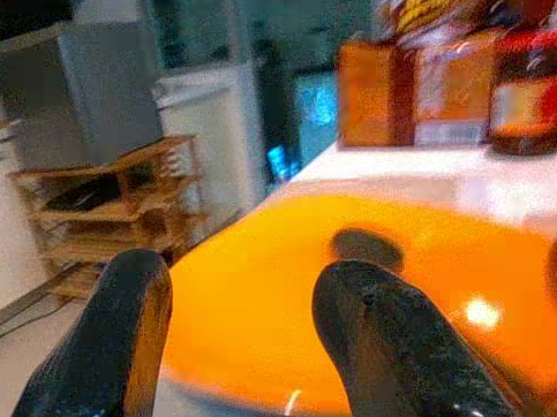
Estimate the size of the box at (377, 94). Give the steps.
Real size ≈ 11.1 cm
Edge pixels: (377, 44), (377, 145)
Apparent size = 145 − 44 = 101 px
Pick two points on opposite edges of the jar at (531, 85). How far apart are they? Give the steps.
Real size ≈ 10.9 cm
Edge pixels: (525, 154), (537, 31)
Apparent size = √((537 − 525)² + (154 − 31)²) = 124 px
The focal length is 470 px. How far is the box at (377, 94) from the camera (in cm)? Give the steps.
Distance from the camera = focal length × real size / apparent size = 470 × 11.1 / 101 = 51.7 cm
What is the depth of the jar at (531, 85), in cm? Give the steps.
Distance from the camera = focal length × real size / apparent size = 470 × 10.9 / 124 = 41.3 cm
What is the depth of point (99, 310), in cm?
7.3
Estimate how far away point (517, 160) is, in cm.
43.9
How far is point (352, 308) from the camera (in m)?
0.09
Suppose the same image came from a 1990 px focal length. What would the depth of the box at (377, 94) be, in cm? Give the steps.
Distance from the camera = focal length × real size / apparent size = 1990 × 11.1 / 101 = 218.7 cm
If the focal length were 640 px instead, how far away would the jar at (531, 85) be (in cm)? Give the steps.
Distance from the camera = focal length × real size / apparent size = 640 × 10.9 / 124 = 56.3 cm
